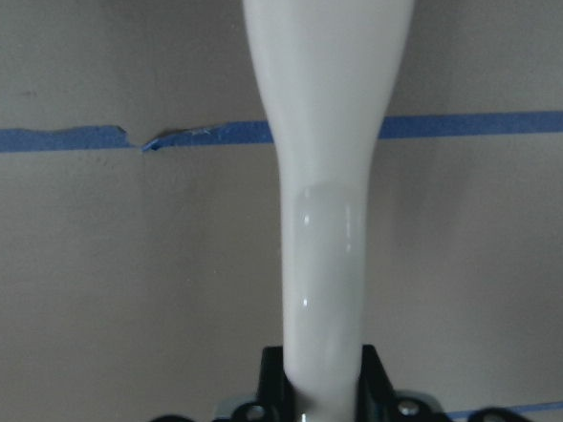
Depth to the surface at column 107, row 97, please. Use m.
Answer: Approximately 0.164 meters
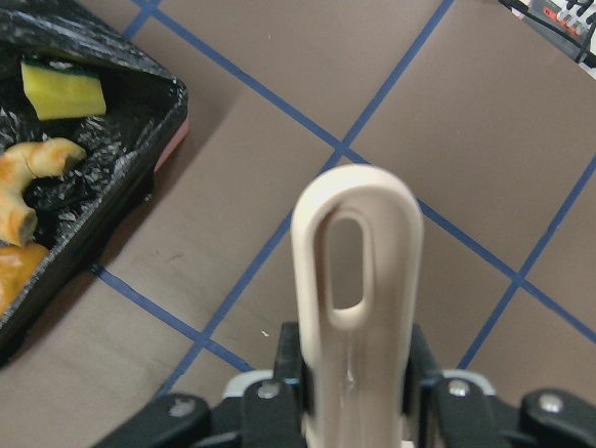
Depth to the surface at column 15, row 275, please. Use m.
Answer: Approximately 0.418 meters
